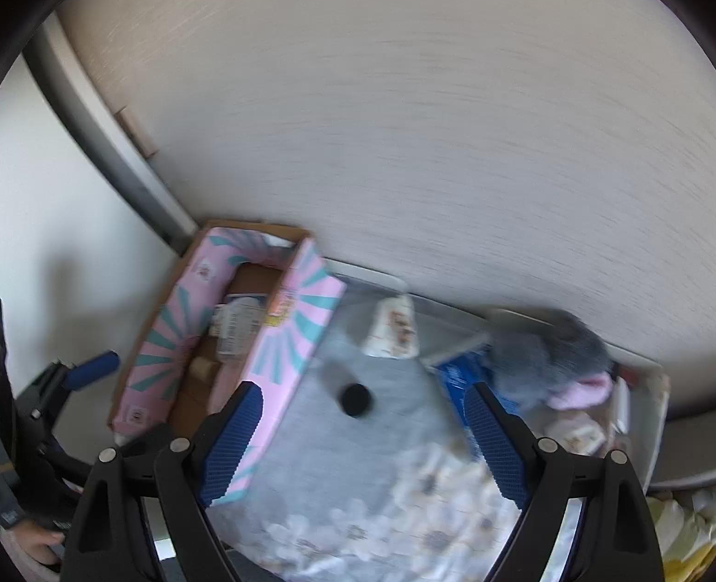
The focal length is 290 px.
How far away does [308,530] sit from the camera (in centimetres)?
21.1

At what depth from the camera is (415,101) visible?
0.459 feet

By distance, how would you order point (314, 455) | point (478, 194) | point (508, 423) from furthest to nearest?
point (314, 455)
point (478, 194)
point (508, 423)

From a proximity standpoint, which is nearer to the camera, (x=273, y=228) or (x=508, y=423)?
(x=508, y=423)

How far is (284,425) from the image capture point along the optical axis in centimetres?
27.0

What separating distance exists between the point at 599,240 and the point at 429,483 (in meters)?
0.25

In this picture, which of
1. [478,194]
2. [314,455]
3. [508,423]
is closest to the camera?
[508,423]

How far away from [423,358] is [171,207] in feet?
1.21

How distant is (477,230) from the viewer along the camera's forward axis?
0.690ft

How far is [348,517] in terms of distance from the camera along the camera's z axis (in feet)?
0.70

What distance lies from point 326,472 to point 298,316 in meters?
0.16

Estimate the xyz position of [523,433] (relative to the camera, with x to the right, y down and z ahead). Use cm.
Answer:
(5.0, 4.3, 6.8)

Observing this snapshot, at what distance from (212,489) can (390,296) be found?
0.28 metres

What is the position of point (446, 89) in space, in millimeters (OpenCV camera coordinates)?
(50, -116, 126)

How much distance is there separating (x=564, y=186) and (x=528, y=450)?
0.15m

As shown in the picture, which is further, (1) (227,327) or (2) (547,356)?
(1) (227,327)

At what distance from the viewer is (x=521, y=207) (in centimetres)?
16.9

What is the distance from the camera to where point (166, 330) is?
285 millimetres

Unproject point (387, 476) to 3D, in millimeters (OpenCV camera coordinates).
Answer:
(28, 177, 230)

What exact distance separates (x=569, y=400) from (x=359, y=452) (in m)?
0.22

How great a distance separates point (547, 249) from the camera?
18.4 cm

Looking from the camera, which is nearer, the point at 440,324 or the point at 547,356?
the point at 547,356

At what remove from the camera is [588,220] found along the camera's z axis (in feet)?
0.46
